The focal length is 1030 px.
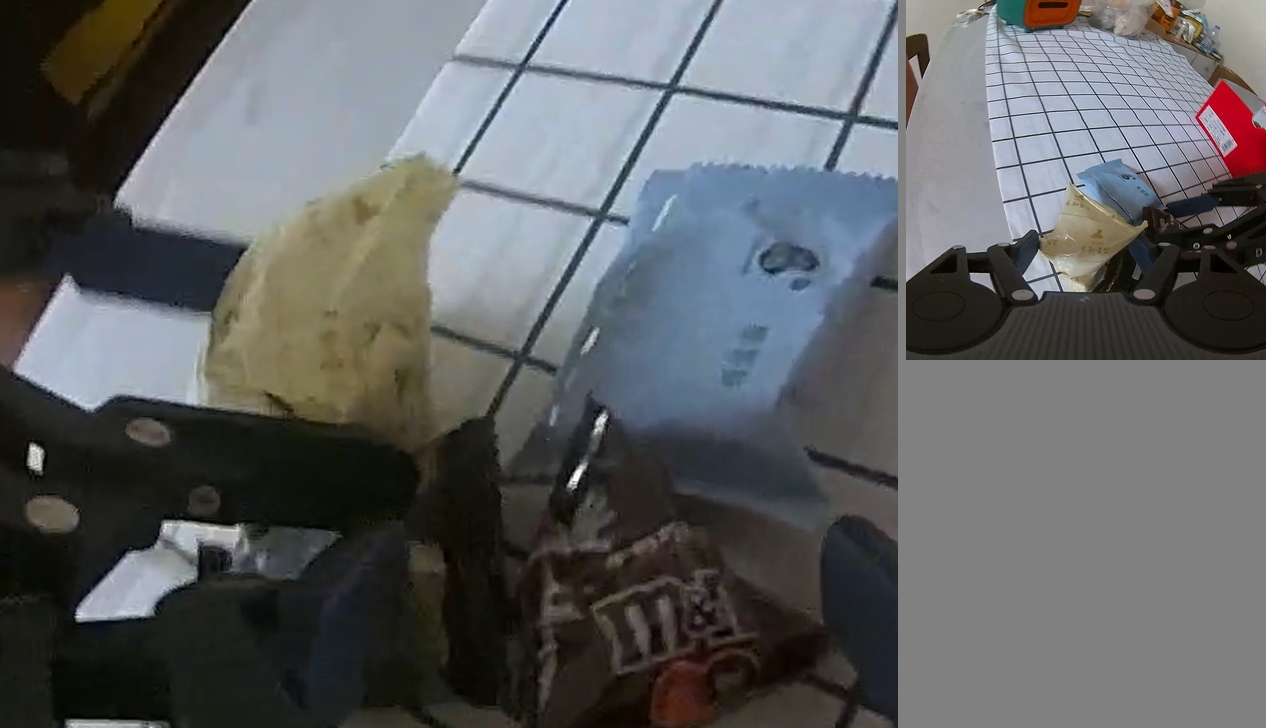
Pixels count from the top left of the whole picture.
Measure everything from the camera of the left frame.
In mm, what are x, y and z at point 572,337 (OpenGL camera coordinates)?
(27, 6, -224)

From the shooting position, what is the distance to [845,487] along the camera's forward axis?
0.581 ft

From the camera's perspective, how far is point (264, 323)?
19.2 cm

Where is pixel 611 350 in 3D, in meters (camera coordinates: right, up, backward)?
(0.031, 0.002, -0.192)

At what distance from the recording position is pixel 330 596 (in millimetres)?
102

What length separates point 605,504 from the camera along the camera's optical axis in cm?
15.5

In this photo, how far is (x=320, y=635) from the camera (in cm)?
9.8

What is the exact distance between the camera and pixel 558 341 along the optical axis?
0.740 feet

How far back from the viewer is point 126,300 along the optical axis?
23.5 cm

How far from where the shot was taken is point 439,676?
0.19m

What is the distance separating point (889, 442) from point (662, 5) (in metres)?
0.14

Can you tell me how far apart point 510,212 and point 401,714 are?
12.1 cm

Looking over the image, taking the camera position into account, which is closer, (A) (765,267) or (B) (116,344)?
(A) (765,267)

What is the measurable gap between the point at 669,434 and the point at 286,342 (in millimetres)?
71

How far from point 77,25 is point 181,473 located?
169.0 cm

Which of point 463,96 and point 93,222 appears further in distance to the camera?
point 463,96

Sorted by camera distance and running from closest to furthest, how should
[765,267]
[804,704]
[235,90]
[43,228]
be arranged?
[804,704]
[765,267]
[43,228]
[235,90]
